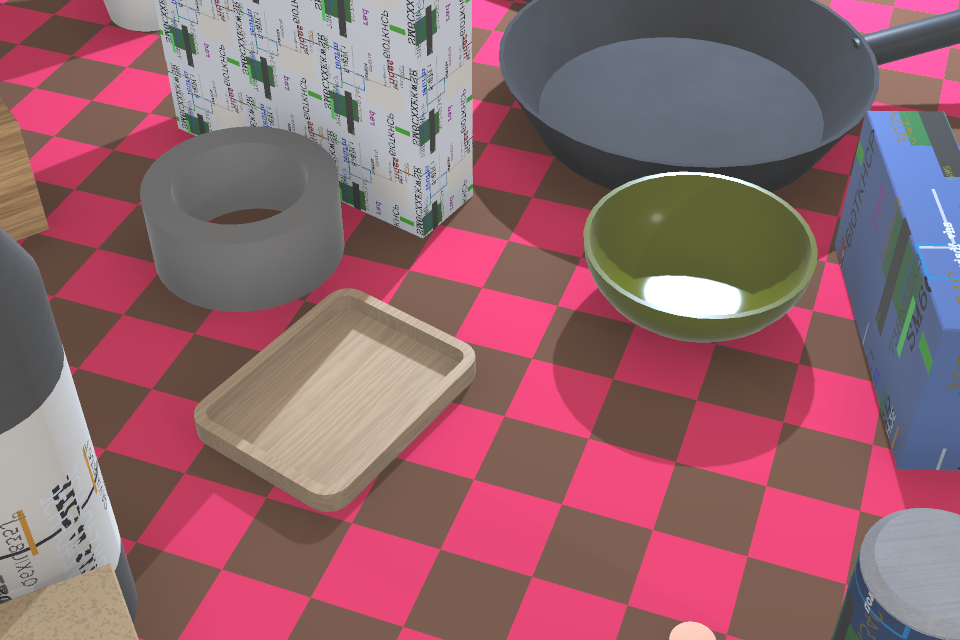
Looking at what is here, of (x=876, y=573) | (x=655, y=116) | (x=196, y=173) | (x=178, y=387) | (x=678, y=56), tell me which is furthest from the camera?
(x=678, y=56)

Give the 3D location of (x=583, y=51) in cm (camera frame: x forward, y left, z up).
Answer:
(90.9, -7.2, 18.8)

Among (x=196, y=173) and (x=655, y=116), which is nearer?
(x=196, y=173)

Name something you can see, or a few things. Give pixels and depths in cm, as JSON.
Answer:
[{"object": "bowl", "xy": [699, 255], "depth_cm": 74.6}, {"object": "pan", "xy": [699, 83], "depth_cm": 88.0}]

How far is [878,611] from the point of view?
424mm

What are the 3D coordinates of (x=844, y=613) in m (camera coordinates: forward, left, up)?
(0.452, -0.127, -0.102)

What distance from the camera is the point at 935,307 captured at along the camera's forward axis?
581 mm

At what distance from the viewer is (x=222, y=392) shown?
655 mm

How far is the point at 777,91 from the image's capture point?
873 mm

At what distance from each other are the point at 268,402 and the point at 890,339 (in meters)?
0.314

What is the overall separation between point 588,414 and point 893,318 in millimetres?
158

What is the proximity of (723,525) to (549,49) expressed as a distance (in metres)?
0.401

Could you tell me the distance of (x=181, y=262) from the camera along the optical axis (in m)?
0.704

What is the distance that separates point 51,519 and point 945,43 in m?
0.640

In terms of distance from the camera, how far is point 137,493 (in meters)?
0.623

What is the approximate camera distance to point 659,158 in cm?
81.7

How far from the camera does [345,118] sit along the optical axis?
0.743 metres

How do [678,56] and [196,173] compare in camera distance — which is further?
[678,56]
